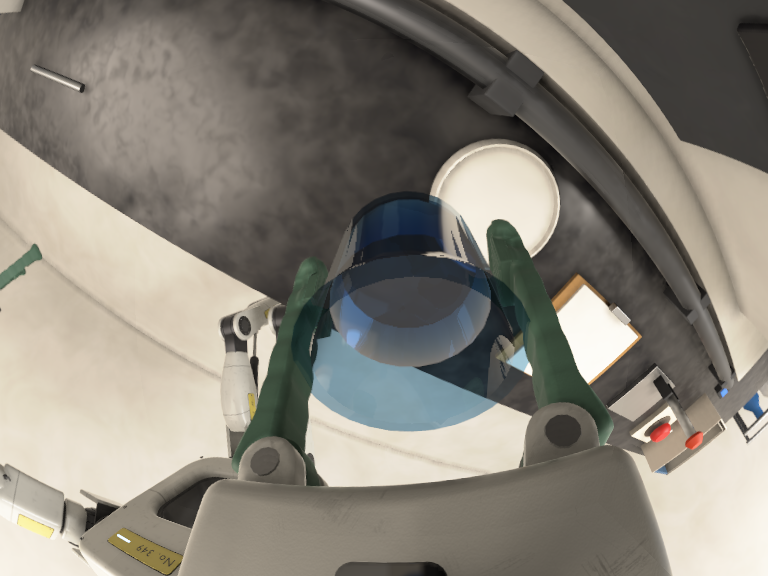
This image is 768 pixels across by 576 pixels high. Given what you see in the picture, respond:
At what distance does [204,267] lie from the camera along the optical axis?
4.755ft

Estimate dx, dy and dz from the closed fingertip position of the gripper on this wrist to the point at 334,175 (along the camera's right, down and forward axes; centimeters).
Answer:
(-7.5, -12.6, 19.7)

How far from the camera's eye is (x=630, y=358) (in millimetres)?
525

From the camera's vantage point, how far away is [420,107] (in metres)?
0.323

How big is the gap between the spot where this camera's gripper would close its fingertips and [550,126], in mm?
224

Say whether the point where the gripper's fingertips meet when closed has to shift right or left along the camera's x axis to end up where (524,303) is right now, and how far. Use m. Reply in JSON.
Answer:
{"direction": "right", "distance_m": 0.039}

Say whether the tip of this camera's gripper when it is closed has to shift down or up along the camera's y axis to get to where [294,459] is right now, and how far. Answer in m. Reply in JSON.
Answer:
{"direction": "down", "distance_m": 0.058}

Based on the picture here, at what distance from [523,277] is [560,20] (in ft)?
0.933

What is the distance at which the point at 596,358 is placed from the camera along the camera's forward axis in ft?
1.656

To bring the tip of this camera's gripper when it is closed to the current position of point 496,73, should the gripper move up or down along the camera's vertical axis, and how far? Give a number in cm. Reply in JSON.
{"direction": "up", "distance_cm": 18.4}

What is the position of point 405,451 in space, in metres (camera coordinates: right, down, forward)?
(0.170, 1.292, 2.275)

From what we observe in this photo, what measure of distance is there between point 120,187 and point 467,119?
0.535m

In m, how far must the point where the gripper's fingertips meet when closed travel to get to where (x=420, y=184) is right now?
0.231

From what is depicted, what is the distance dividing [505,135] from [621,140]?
14.1cm

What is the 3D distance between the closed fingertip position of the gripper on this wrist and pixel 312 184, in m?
0.257

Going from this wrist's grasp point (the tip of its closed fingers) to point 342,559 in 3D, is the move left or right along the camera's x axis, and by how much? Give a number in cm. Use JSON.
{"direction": "left", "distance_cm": 2.1}

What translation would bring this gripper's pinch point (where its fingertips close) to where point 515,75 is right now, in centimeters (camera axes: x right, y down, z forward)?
(10.9, -18.4, 5.5)

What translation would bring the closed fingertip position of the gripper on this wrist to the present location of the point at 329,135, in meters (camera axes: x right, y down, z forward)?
(-0.079, -0.169, 0.170)

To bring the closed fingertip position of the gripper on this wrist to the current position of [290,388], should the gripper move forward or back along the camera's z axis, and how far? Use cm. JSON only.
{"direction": "back", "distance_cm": 7.2}

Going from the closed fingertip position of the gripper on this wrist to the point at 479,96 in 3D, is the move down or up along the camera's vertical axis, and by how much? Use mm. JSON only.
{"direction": "up", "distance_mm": 176}
